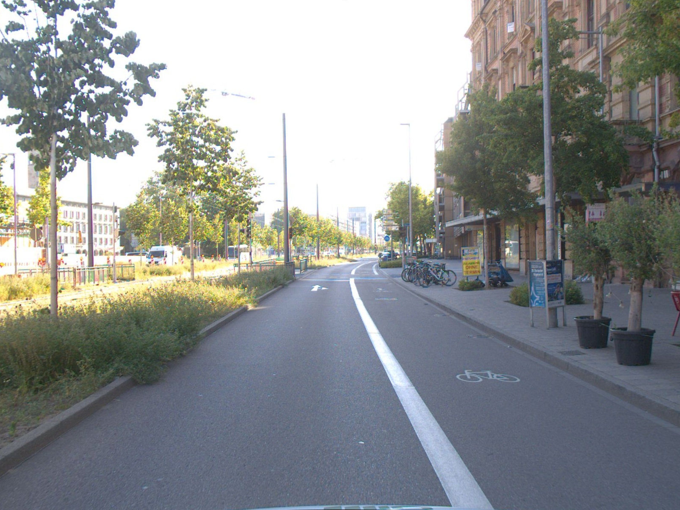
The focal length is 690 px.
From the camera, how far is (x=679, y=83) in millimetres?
10808

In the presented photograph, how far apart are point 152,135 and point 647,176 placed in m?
16.1

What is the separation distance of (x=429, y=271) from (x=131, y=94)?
22254 millimetres

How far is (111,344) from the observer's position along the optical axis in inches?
325

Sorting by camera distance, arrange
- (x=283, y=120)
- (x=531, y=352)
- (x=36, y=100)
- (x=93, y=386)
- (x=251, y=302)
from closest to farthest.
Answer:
(x=93, y=386) → (x=36, y=100) → (x=531, y=352) → (x=251, y=302) → (x=283, y=120)

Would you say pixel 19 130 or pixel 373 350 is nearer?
pixel 19 130

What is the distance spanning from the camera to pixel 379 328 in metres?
14.5

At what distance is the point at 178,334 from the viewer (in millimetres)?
8907

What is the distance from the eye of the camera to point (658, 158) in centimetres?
2249

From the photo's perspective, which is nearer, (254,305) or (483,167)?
(254,305)

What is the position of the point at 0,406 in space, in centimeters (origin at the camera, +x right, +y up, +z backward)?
(-316, -134, -639)

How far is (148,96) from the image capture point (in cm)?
957

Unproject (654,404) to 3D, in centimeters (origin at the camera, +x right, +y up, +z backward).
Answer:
(320, -145, -697)

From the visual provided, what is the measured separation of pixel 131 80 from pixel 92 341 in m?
3.58

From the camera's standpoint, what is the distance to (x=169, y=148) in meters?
19.1

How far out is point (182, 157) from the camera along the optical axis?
63.1 feet

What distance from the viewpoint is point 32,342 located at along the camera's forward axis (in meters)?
7.43

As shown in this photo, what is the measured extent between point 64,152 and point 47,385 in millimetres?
3342

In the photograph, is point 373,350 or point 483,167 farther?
point 483,167

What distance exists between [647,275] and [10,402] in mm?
7601

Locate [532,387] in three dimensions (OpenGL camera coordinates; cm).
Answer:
(228, -149, -811)

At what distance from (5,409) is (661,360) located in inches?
308

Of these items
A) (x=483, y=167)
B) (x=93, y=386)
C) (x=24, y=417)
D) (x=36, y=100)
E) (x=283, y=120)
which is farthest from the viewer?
(x=283, y=120)
